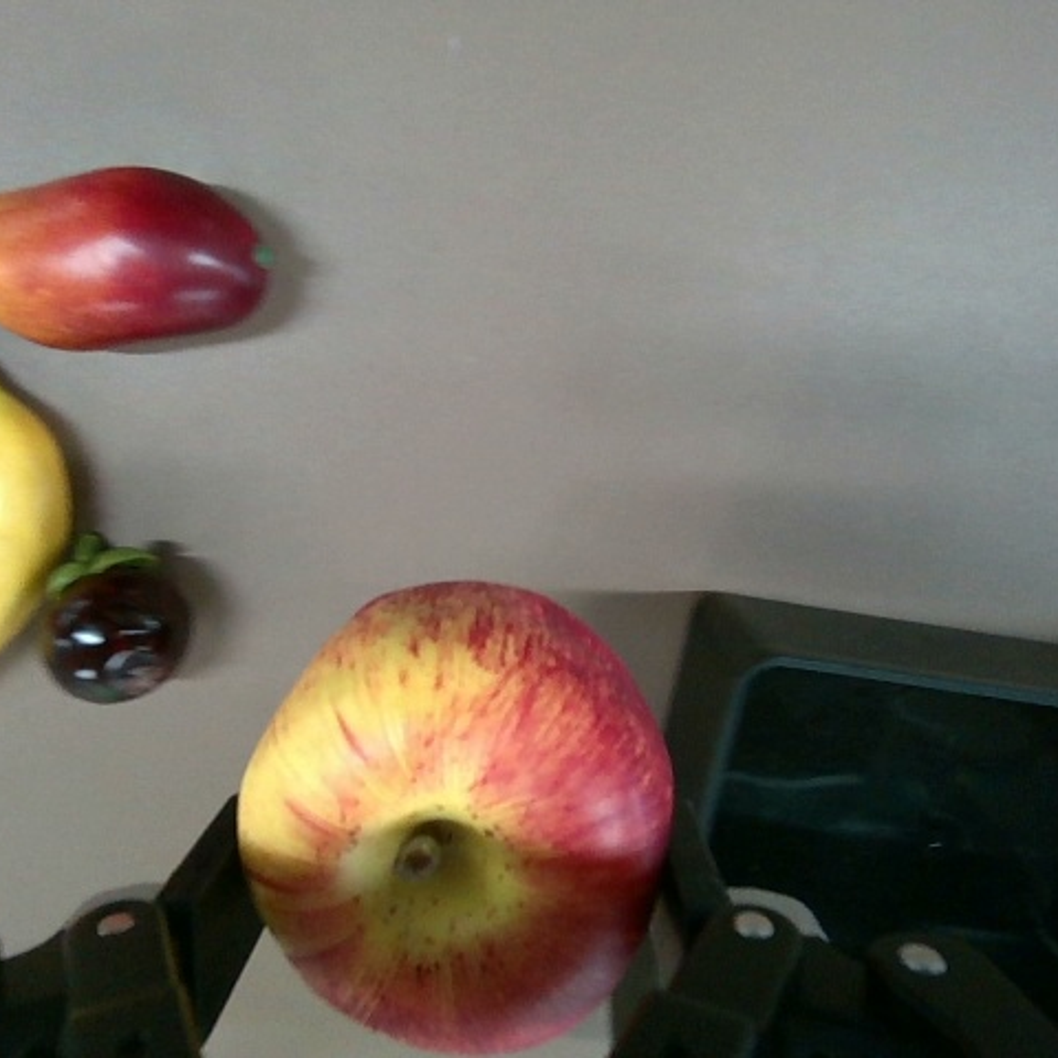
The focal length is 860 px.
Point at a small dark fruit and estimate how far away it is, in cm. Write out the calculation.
Location: (115, 629)
Endpoints: (89, 699), (139, 550)
Apparent span = sqrt((139 - 89)^2 + (699 - 550)^2) = 157 px
Real span ≈ 6.5 cm
Distance = focal length * real span / apparent span = 860 * 6.5 / 157 = 35.6 cm
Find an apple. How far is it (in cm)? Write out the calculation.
Location: (457, 781)
Endpoints: (273, 715), (649, 913)
Apparent span = sqrt((649 - 273)^2 + (913 - 715)^2) = 425 px
Real span ≈ 6.4 cm
Distance = focal length * real span / apparent span = 860 * 6.4 / 425 = 13.0 cm
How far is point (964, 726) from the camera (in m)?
0.417
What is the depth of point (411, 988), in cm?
12.5
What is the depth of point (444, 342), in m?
0.369
